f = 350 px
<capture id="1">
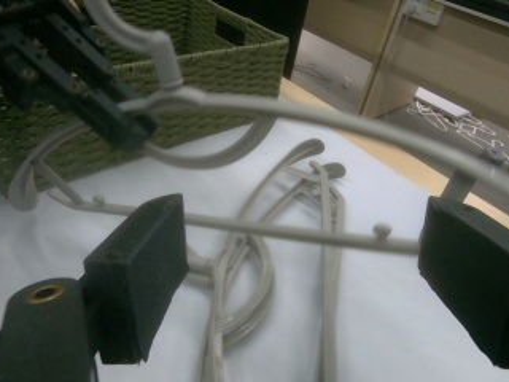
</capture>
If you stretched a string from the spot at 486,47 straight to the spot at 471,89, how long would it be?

Roughly 0.184 meters in a straight line.

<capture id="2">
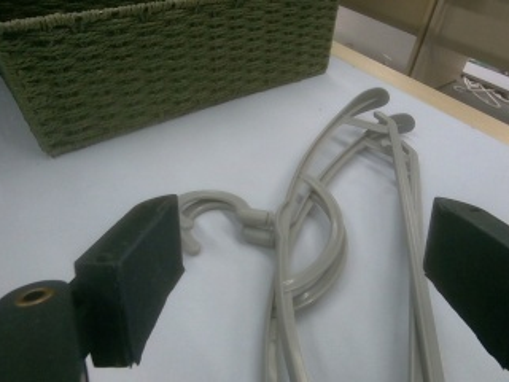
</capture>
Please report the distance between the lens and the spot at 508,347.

Looks like 0.070 meters.

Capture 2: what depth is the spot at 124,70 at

0.328 meters or so.

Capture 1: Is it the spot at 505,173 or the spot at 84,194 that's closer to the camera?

Going with the spot at 84,194.

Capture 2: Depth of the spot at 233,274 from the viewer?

Maybe 0.251 meters.

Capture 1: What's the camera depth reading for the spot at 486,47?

I'd estimate 1.357 meters.

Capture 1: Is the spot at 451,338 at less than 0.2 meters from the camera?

no

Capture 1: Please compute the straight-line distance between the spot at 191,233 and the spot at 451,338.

Just about 0.265 meters.

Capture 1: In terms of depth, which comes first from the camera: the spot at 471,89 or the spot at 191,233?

The nearer one is the spot at 191,233.

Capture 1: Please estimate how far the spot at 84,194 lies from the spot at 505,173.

About 2.027 meters apart.

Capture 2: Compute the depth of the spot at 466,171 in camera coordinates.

0.349 meters.

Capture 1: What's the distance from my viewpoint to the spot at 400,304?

Its depth is about 0.323 meters.

